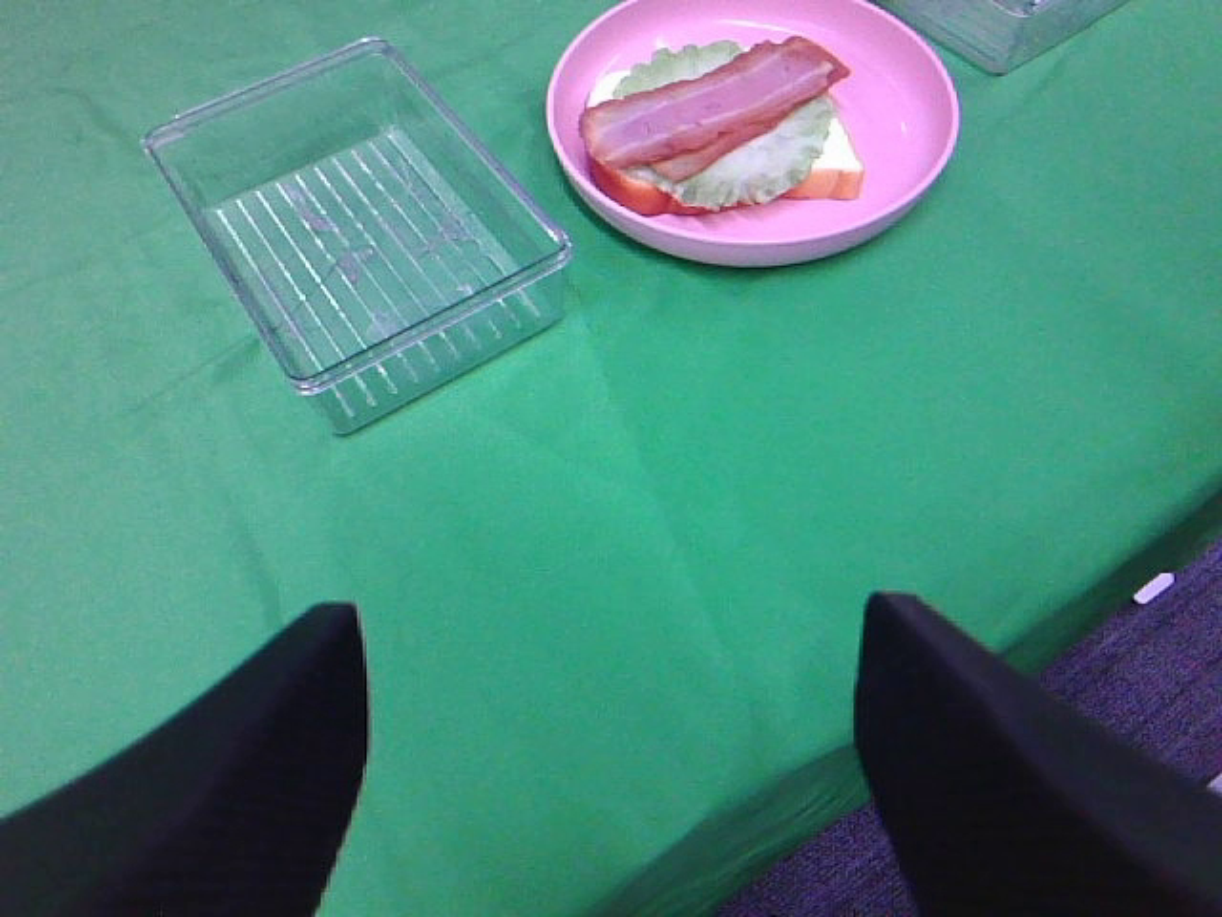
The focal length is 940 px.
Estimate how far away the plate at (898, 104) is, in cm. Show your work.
Real size ≈ 20.3 cm
Edge pixels: (550, 133), (955, 133)
Size in the image = 955 - 550 = 405 px
Depth = focal length * real size / size in the image = 940 * 20.3 / 405 = 47.1 cm
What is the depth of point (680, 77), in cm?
50.0
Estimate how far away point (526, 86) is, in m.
0.548
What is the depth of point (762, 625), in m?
0.364
